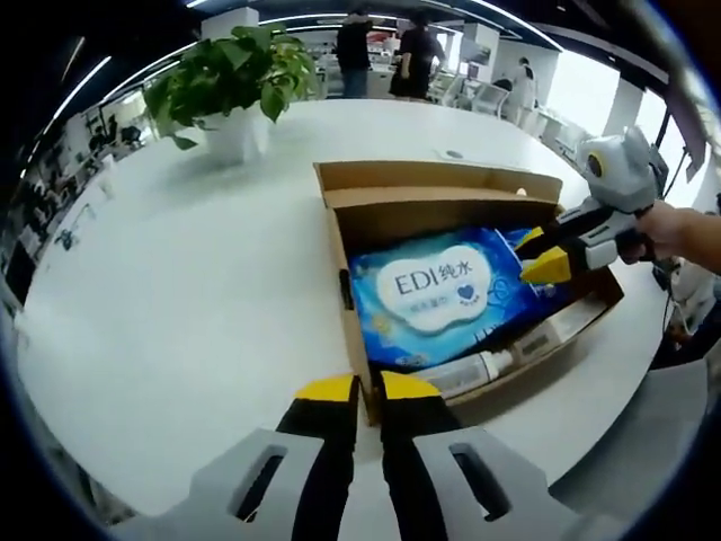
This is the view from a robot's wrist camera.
The blue wet-wipe pack near 445,291 and the spot at 296,216 are 21.7 centimetres apart.
The range from the camera to the spot at 258,406 is 16.2 centimetres.
The camera sees the blue wet-wipe pack near 445,291 at a depth of 20.0 centimetres.
The depth of the white desk near 169,293 is 21.8 centimetres.
Depth comparison of the spot at 201,149 and the shoe box near 445,203: the farther is the spot at 201,149.
The depth of the spot at 272,76 is 31.4 centimetres.
The camera sees the spot at 308,283 at a depth of 24.4 centimetres.
